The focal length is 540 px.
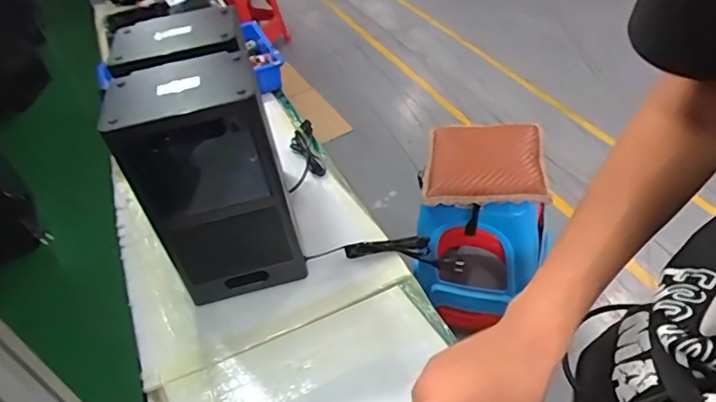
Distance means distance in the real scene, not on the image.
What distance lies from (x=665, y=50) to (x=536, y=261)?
3.817 ft

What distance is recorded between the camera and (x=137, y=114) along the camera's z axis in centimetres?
66.1

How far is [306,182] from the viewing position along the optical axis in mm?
1064

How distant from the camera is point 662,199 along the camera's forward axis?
0.387m

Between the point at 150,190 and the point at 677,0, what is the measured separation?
0.628m

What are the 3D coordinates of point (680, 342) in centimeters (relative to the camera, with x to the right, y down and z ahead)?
(18.7, 8.2, 31.3)

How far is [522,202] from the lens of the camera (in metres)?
1.290

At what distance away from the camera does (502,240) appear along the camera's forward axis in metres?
1.352

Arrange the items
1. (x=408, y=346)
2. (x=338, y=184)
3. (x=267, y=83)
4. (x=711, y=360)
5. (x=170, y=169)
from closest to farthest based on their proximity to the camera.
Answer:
(x=711, y=360) < (x=170, y=169) < (x=408, y=346) < (x=338, y=184) < (x=267, y=83)

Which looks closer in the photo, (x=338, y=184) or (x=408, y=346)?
(x=408, y=346)

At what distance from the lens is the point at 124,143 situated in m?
0.669

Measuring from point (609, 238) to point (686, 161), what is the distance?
0.078m

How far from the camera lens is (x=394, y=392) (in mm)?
735

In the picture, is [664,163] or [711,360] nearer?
[711,360]

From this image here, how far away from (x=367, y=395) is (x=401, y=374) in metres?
0.055

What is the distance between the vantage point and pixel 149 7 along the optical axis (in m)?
1.932

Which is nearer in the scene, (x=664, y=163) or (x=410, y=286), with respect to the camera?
(x=664, y=163)

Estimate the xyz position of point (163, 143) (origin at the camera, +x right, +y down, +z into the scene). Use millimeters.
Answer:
(-245, -72, 681)

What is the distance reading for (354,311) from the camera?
84.7cm

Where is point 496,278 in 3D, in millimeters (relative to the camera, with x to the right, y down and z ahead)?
(479, 267, 1871)

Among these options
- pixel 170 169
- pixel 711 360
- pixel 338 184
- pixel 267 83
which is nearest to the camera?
pixel 711 360

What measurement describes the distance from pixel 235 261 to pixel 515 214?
0.743 m

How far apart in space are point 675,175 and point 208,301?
70.3 centimetres
